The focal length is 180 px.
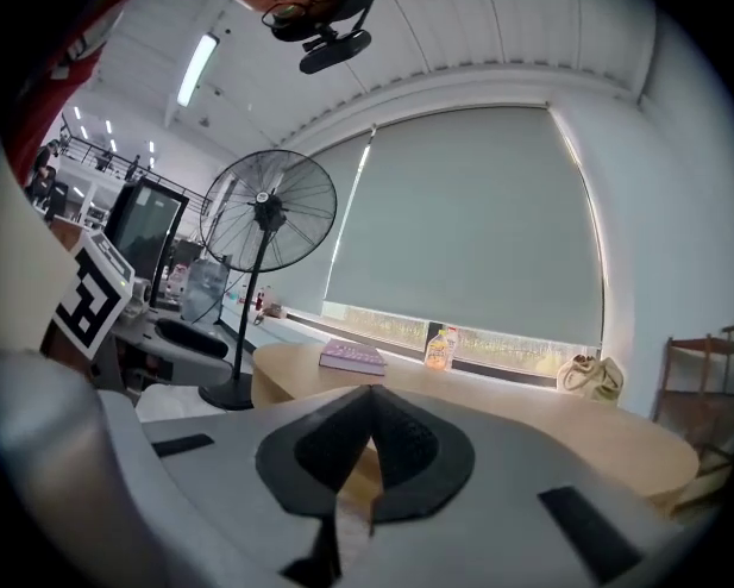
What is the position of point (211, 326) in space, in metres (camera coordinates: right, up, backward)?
(-2.015, -0.413, -1.893)

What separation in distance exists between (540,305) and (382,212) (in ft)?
3.790

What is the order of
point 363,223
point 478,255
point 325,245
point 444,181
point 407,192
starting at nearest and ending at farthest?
1. point 478,255
2. point 444,181
3. point 407,192
4. point 363,223
5. point 325,245

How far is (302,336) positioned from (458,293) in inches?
38.25

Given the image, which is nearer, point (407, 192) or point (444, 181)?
point (444, 181)

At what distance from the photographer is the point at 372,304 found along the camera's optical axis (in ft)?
3.738

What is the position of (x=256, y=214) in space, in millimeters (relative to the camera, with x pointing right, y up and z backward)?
(-609, 434, -858)

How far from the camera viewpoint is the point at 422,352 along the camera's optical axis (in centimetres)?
99.6

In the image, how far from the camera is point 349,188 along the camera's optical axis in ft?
4.985

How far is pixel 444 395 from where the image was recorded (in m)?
0.337

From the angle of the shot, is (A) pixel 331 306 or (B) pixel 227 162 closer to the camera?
(A) pixel 331 306

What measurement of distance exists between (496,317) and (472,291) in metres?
0.181

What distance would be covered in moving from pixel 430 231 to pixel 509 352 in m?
0.855

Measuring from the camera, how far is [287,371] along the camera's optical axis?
309 mm

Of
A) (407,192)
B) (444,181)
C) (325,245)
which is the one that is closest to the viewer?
(444,181)

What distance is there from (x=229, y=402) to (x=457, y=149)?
2.108 metres

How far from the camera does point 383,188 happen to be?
4.296 ft

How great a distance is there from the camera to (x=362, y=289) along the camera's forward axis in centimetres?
120.5

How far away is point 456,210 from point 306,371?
1.147 metres

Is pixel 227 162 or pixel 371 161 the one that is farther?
pixel 227 162

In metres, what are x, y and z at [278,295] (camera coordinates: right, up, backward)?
(-0.887, -0.016, -1.711)

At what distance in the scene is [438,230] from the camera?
3.317ft

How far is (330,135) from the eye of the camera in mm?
1823
